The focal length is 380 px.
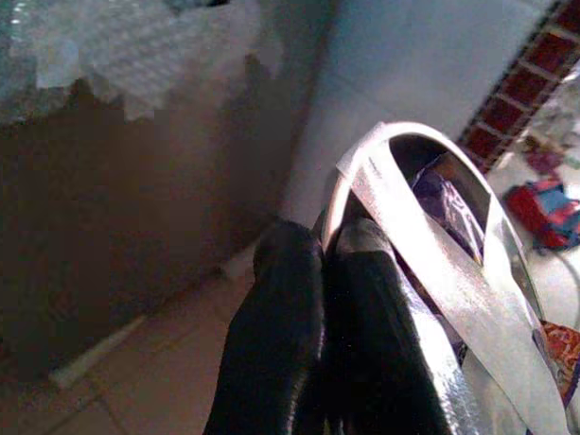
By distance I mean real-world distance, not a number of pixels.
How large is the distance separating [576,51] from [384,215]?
493 millimetres

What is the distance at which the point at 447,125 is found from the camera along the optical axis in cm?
57.8

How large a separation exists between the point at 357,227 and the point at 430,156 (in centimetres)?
8.1

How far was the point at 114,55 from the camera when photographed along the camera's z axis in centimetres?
28.7

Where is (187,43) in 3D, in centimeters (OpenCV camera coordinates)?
(-8.8, -14.9, 32.7)

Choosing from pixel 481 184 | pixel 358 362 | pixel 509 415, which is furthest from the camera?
pixel 481 184

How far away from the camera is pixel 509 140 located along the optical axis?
0.53 meters

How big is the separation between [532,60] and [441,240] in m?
0.47

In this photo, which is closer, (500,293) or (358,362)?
(358,362)

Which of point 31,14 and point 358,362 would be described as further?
point 31,14

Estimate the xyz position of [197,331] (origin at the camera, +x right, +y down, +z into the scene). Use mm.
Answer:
(-198, 243, 822)

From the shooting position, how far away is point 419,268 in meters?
0.11

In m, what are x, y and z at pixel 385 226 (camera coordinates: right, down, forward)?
(0.026, 0.002, 0.106)

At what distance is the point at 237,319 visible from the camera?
6.6 cm

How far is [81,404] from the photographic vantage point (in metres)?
0.68

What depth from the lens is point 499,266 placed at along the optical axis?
15.7 centimetres

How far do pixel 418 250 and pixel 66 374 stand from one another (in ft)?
2.50

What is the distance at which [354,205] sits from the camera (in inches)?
4.05

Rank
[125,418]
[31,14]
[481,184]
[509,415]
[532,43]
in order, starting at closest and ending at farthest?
[509,415]
[481,184]
[31,14]
[532,43]
[125,418]

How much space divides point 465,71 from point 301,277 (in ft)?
1.85

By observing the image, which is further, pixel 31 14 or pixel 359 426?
pixel 31 14

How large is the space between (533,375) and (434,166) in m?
0.08

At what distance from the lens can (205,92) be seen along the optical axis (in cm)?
44.0
